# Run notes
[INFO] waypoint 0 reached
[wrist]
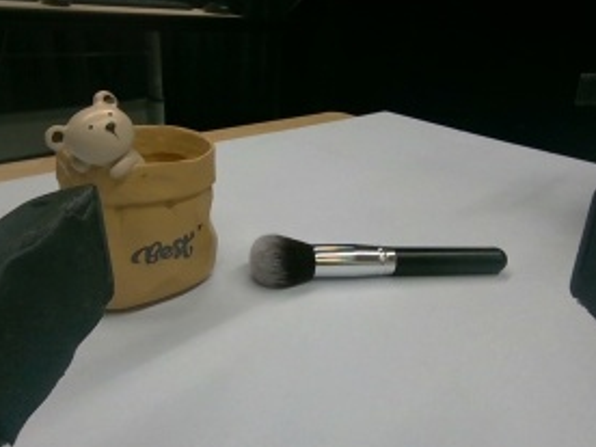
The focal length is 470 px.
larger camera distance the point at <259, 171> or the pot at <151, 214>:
point at <259, 171>
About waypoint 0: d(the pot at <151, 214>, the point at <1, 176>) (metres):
0.281
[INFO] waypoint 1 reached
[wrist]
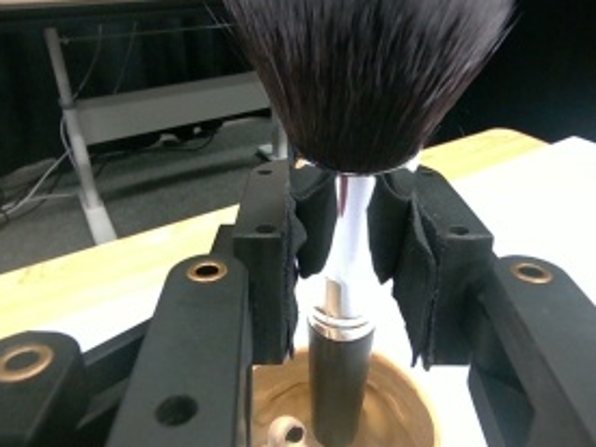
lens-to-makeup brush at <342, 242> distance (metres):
0.096
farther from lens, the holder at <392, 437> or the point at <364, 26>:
holder at <392, 437>
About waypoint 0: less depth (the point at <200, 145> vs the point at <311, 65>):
point at <200, 145>
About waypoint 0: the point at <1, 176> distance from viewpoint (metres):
0.421
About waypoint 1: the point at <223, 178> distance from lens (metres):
1.875
